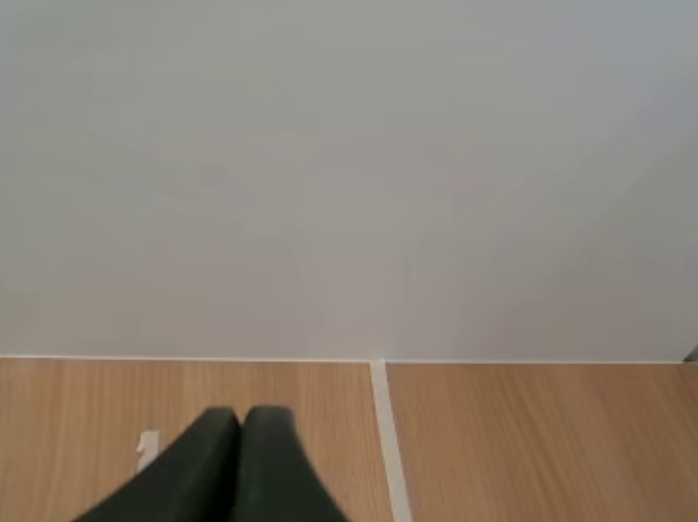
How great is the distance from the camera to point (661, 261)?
0.512 metres

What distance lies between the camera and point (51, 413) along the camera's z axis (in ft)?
1.668

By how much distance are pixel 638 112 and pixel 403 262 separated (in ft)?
0.547

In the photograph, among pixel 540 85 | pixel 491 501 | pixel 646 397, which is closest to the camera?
pixel 540 85

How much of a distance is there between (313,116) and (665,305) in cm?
32.2

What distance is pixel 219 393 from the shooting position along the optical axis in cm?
54.0

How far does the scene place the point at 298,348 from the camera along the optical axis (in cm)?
55.8

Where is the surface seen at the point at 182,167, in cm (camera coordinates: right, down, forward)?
(-8.9, -5.1, 40.3)

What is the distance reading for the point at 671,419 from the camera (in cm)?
58.6

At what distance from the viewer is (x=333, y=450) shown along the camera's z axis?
1.718 ft

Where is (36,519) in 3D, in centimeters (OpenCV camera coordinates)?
(-19.0, 15.7, 46.0)

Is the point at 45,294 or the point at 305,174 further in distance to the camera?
the point at 45,294

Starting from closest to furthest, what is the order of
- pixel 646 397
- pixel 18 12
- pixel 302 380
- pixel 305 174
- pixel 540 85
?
pixel 18 12, pixel 540 85, pixel 305 174, pixel 302 380, pixel 646 397

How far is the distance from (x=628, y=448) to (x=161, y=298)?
35.2 cm

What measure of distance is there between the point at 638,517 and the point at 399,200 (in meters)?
0.282

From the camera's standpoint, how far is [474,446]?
54.2 centimetres

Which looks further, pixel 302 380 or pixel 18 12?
pixel 302 380

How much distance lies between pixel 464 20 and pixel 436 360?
307 mm

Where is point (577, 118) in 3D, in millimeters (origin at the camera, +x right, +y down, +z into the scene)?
(121, -76, 400)

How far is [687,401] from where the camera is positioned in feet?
1.969

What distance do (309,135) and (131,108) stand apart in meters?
0.090

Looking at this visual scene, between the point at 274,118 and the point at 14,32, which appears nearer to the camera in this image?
the point at 14,32

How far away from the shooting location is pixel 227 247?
45.9 cm
